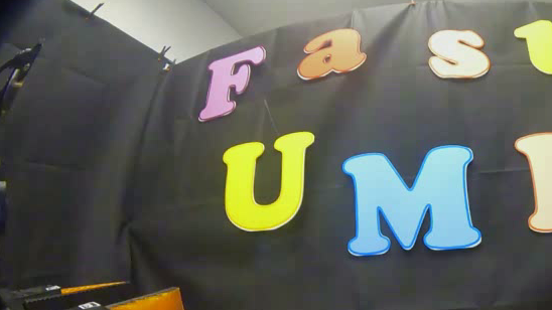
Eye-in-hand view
**How much is the distance from the surface at (x=188, y=44) to the surface at (x=204, y=102) in cm? Number only.**
160.2

**how far away is the surface at (x=518, y=118) from the camera in this shot
[cm] Number only.**
68.5

**Tell me if the surface at (x=459, y=26) is beyond 200 cm from the camera. Return a boolean.**
false

**From where this photo was taken, how far away is the surface at (x=204, y=102) in cm? Number only.**
129.0

**I want to know how far the surface at (x=173, y=223) is from the camera. [cm] Number only.**
112.5

